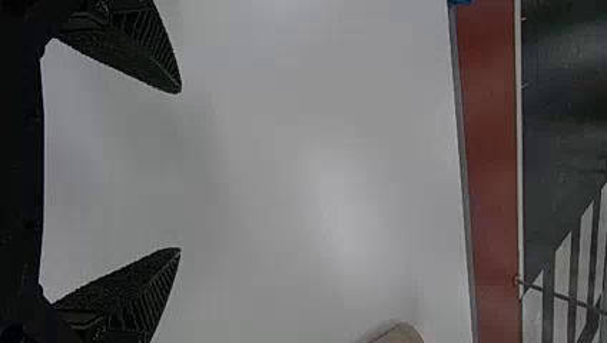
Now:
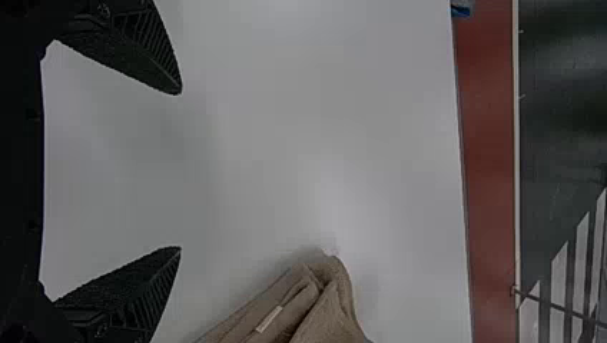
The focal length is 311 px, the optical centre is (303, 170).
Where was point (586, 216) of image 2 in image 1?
[590, 206]
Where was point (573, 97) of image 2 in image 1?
[577, 86]
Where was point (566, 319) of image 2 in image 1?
[570, 308]
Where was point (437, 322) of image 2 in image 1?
[434, 302]
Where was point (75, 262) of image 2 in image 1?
[63, 229]
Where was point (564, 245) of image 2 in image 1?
[568, 234]
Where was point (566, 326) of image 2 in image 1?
[570, 315]
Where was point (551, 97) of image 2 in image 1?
[555, 86]
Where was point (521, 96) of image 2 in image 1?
[524, 85]
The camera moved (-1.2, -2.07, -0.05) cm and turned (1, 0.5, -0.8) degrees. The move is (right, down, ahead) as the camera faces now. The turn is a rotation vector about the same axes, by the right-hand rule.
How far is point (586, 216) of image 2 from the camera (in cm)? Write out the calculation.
In image 1: (590, 206)
Lens distortion: small
Without the rotation = (590, 206) rotated by (-1, -0.5, 0.8) degrees = (585, 215)
Shift in x = 585 - 586 = -1 px, too small to triangulate
Estimated depth ≈ 421.7 cm
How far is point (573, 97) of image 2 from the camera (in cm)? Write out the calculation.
In image 1: (577, 86)
Lens distortion: small
Without the rotation = (577, 86) rotated by (-1, -0.5, 0.8) degrees = (572, 96)
Shift in x = 572 - 573 = -1 px, too small to triangulate
Estimated depth ≈ 337.9 cm
